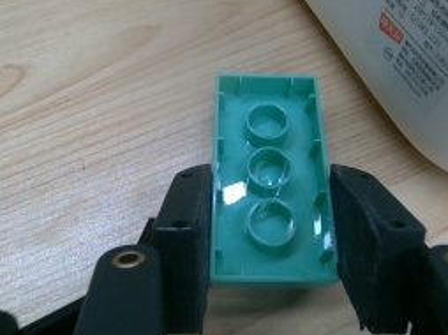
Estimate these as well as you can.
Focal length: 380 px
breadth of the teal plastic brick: 3 cm
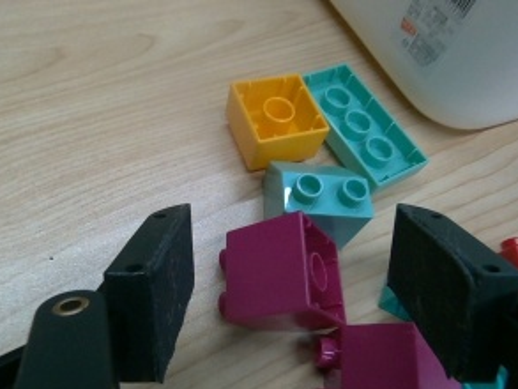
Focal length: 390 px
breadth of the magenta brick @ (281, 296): 4 cm
